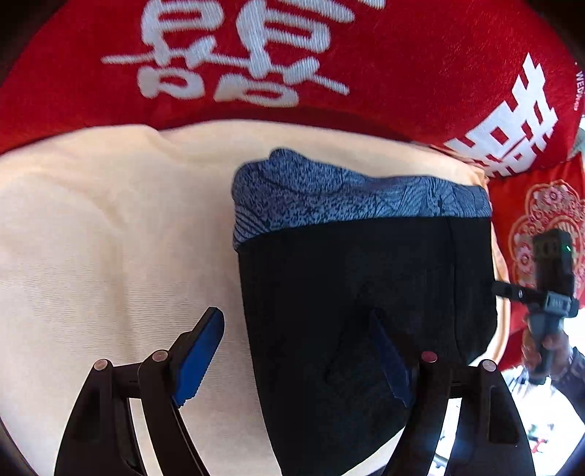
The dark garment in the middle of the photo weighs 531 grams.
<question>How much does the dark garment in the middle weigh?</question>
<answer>The dark garment weighs 531 grams.</answer>
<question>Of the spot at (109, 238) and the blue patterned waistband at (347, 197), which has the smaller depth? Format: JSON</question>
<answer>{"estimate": "blue patterned waistband"}</answer>
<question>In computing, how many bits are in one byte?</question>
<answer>Eight bits</answer>
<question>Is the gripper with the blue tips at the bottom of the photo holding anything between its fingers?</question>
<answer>No, its fingers are open and there is nothing held between them.</answer>
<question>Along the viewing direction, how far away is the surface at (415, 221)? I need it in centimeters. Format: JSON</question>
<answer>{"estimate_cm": 13.6}</answer>
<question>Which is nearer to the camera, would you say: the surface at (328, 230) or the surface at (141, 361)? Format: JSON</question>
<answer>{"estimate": "surface at (328, 230)"}</answer>
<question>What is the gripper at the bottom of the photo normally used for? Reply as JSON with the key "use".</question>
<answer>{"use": "grasping and moving objects"}</answer>
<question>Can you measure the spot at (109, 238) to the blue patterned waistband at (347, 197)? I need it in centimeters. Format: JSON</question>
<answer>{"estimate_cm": 17.7}</answer>
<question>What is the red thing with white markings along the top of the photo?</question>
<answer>It is a piece of red fabric with a white pattern on it.</answer>
